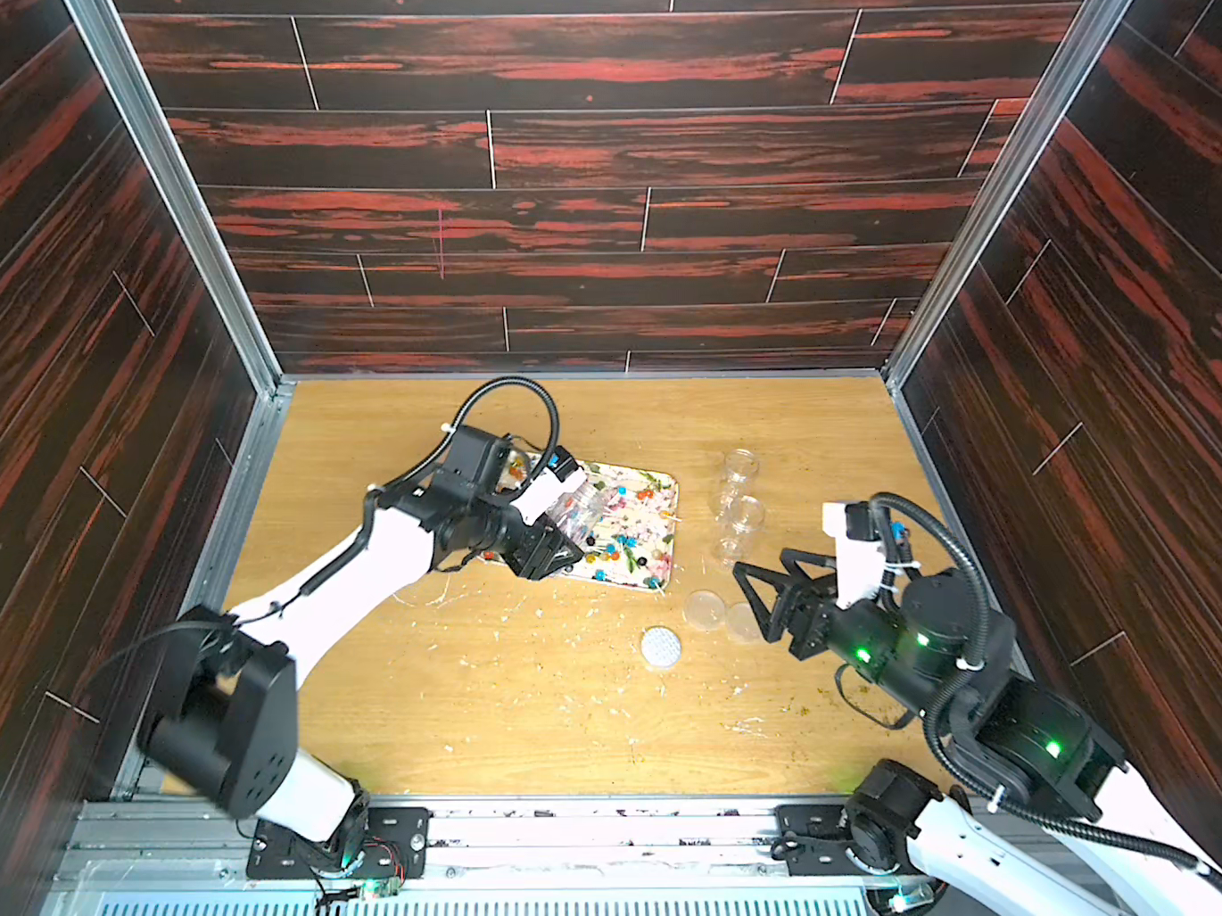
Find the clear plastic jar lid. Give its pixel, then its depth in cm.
(703, 609), 93.4 cm
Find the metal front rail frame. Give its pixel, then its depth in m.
(495, 855), 0.750 m
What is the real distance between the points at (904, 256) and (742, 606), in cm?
62.5
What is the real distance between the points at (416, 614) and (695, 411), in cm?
59.0
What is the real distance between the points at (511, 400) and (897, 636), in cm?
40.7
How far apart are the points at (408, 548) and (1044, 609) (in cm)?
86.7
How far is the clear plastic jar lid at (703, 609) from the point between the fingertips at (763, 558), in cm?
29.4
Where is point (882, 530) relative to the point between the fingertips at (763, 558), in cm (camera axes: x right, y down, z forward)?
4.9, -4.9, -14.1
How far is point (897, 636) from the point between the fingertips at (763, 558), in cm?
18.0
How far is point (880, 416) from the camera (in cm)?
116.2
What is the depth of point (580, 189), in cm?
94.5
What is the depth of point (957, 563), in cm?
41.6
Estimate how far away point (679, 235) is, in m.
1.013
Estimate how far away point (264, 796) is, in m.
0.463
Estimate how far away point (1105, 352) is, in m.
0.779
